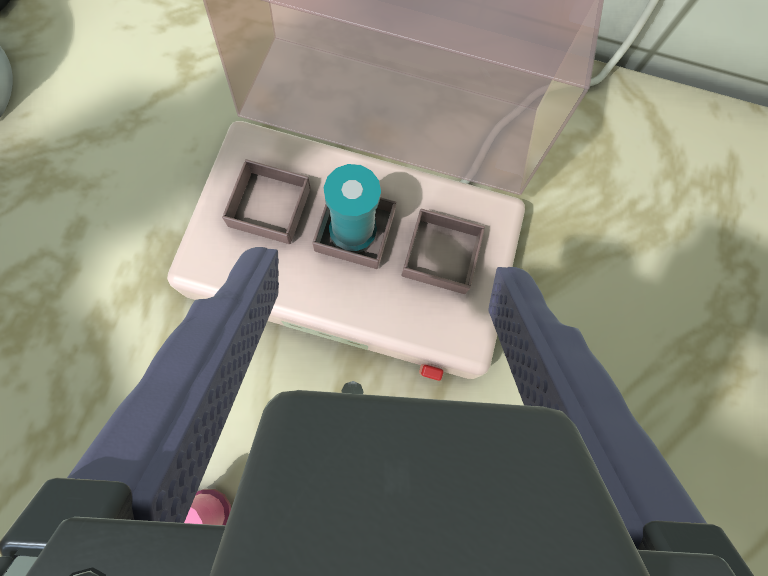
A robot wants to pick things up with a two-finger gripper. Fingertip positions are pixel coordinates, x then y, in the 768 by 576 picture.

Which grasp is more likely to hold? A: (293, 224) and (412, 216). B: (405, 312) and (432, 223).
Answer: A

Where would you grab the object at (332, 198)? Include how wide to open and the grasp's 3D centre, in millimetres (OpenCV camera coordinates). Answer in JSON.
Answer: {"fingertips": [[309, 213], [396, 212]], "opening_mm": 53, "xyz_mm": [-19, -46, 307]}

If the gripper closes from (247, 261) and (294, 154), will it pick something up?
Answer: Yes

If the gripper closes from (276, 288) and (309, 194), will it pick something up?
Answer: No

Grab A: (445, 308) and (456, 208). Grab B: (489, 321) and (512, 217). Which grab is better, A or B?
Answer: A

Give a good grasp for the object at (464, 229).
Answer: [[434, 197], [452, 314]]

